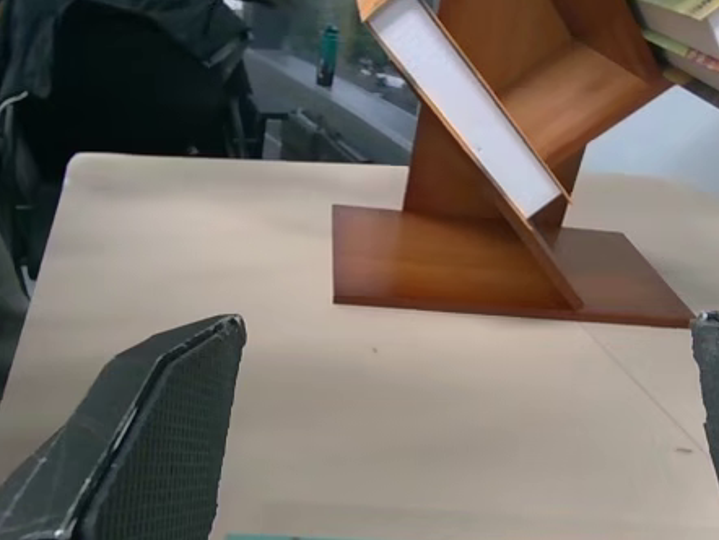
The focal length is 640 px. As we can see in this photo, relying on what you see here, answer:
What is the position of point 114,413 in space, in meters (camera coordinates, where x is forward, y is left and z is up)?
(0.071, 0.026, -0.015)

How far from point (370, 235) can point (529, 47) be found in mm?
220

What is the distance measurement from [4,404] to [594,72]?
0.45 meters

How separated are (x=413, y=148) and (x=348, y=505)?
37.3 cm

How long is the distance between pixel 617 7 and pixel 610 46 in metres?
0.06

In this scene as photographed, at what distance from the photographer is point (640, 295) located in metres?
0.52

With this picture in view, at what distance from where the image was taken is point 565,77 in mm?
506

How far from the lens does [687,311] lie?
503 millimetres

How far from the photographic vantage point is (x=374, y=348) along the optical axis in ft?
1.40

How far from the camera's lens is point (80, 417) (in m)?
0.07

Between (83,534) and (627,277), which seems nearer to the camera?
(83,534)

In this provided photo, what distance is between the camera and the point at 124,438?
68 millimetres

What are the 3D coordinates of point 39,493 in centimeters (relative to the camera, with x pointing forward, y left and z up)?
(6.3, 3.0, -2.1)

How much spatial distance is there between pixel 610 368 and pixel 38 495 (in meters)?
0.42

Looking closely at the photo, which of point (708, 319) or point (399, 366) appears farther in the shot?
point (399, 366)

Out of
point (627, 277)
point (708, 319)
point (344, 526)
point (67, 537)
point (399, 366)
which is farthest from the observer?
point (627, 277)

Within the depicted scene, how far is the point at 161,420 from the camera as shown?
7.4 centimetres

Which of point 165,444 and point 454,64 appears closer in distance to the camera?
point 165,444

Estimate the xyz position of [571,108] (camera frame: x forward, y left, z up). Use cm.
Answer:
(46.5, -15.8, 12.0)

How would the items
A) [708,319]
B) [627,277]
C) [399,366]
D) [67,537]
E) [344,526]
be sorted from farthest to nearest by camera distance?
[627,277] > [399,366] > [344,526] > [708,319] > [67,537]

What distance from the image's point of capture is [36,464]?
0.07 m

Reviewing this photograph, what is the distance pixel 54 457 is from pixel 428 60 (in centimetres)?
33.7

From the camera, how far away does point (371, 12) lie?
357 millimetres
